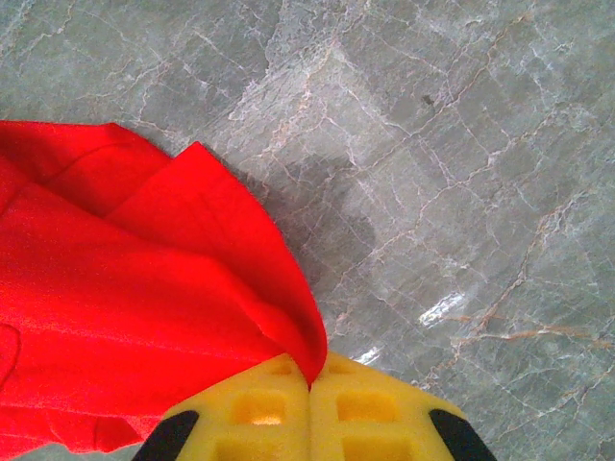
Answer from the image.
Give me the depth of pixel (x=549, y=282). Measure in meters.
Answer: About 0.175 meters from the camera.
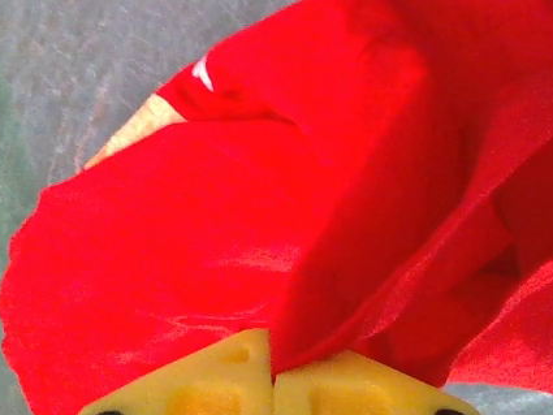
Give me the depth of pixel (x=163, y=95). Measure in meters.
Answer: About 0.287 meters from the camera.
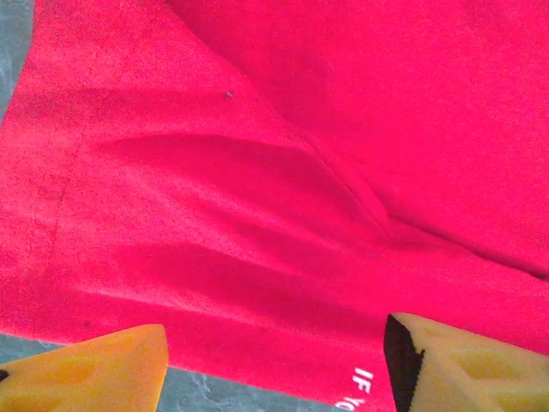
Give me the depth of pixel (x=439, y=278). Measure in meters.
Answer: About 0.138 meters from the camera.
